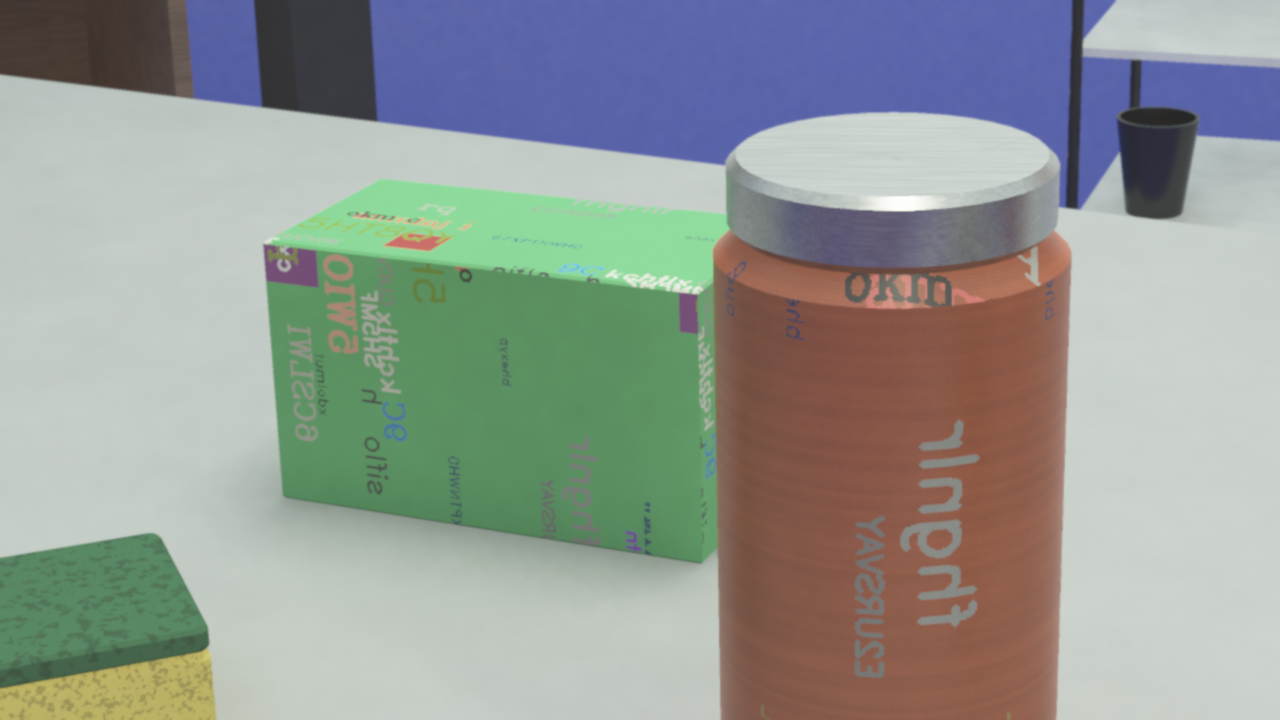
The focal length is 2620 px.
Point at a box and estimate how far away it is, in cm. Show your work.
Position in the image: (501, 364)
Edge pixels: (476, 527), (511, 192)
Span in the image = sqrt((511 - 476)**2 + (527 - 192)**2) = 337 px
Real span ~ 9.9 cm
Distance from the camera = focal length * real span / span in the image = 2620 * 9.9 / 337 = 77.0 cm
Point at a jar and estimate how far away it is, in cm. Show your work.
Position in the image: (890, 421)
Edge pixels: (715, 416), (1065, 416)
Span in the image = 1065 - 715 = 350 px
Real span ~ 6.8 cm
Distance from the camera = focal length * real span / span in the image = 2620 * 6.8 / 350 = 50.9 cm
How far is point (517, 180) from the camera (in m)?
1.046
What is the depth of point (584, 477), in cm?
70.1
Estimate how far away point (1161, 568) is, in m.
0.686
